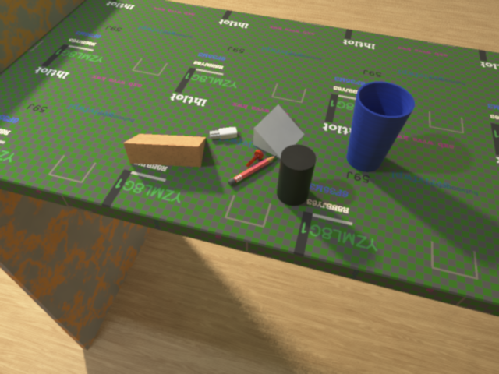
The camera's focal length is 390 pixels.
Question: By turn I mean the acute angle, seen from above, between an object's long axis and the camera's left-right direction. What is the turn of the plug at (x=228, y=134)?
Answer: 12 degrees

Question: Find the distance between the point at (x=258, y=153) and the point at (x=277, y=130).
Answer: 51 millimeters

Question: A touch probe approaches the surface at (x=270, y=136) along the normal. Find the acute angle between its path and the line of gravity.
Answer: 34 degrees

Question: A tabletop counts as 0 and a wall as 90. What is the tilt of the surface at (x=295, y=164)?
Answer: 0 degrees

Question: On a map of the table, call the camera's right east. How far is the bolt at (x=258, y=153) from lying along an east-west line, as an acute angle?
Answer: 53 degrees

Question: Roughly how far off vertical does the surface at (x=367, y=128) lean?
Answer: 6 degrees

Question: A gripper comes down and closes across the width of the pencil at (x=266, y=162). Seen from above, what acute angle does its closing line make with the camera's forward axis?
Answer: 39 degrees

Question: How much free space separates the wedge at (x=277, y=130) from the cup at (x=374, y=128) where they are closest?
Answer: 75 millimeters

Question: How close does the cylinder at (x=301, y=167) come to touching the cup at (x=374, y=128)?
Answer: 76 millimeters

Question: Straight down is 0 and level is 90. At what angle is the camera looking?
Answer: 39 degrees

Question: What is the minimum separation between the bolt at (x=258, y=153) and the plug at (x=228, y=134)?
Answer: 47 millimeters

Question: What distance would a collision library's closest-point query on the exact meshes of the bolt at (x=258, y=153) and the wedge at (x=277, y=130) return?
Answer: 15 millimeters

